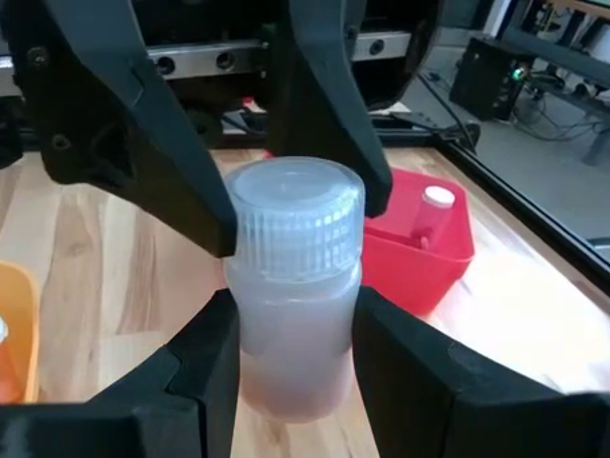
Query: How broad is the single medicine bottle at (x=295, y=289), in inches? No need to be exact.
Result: Somewhere near 1 inch.
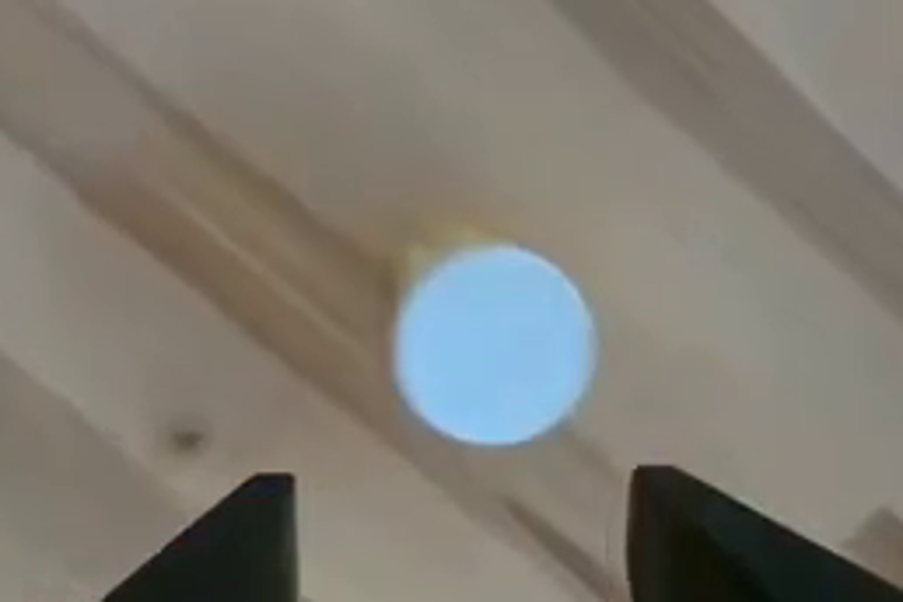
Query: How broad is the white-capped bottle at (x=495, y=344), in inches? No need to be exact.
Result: Somewhere near 1 inch.
